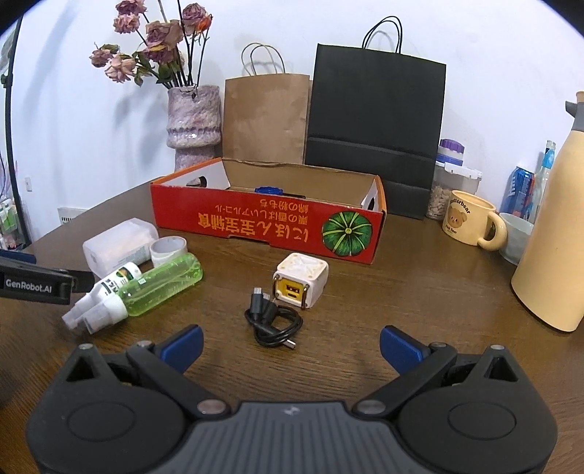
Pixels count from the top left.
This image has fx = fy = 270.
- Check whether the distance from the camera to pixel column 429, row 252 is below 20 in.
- Yes.
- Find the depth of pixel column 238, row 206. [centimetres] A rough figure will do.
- ~33 cm.
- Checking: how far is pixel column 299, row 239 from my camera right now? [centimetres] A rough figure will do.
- ~34 cm.
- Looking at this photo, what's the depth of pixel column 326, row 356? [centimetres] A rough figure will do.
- ~21 cm.
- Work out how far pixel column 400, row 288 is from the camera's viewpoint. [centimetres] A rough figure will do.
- ~29 cm.
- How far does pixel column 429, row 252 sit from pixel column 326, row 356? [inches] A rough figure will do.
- ~10 in.
